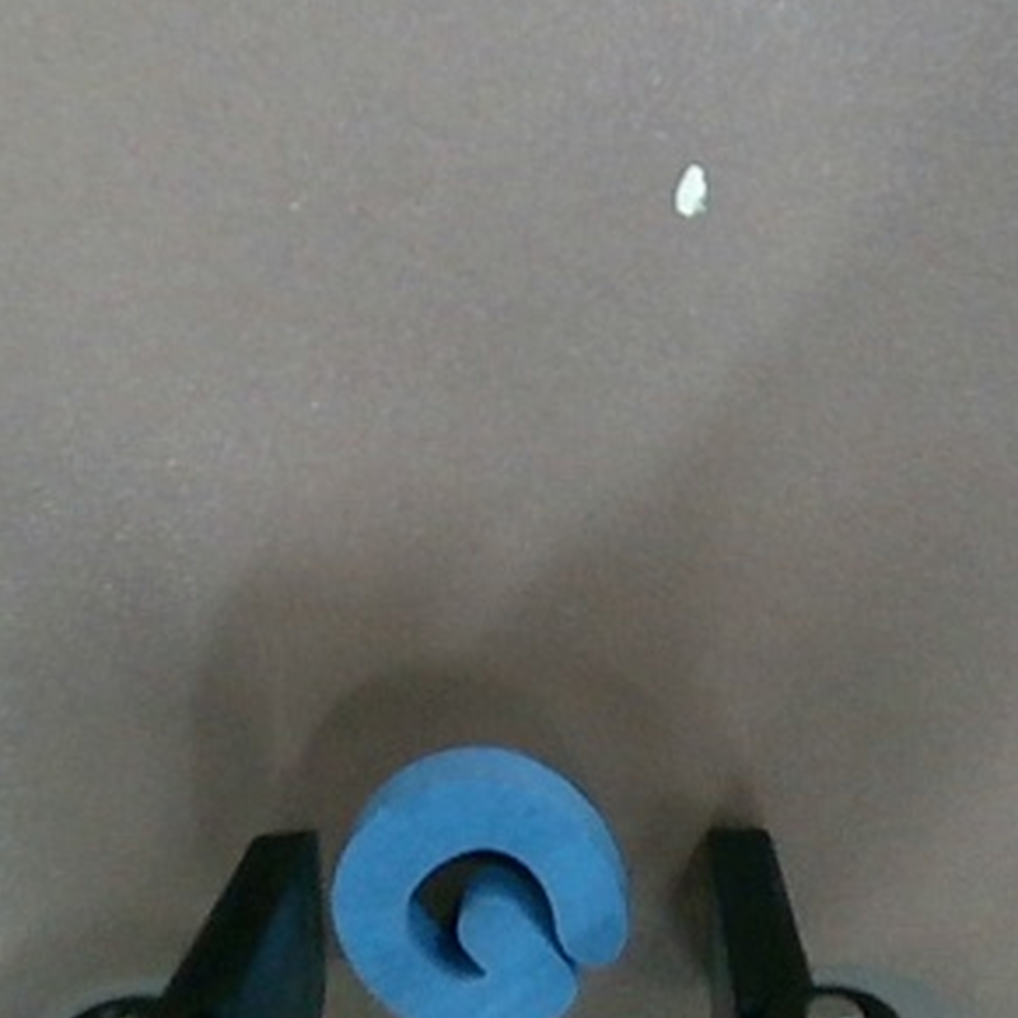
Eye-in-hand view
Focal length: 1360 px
From this vantage point, how far off is the round blue letter @ (x=390, y=914)? No need to be exact. Tell me briefly.
6 inches from the camera.
Would the round blue letter @ (x=390, y=914) make it through a 2.3 inches-wide passage? Reply YES or NO.
YES
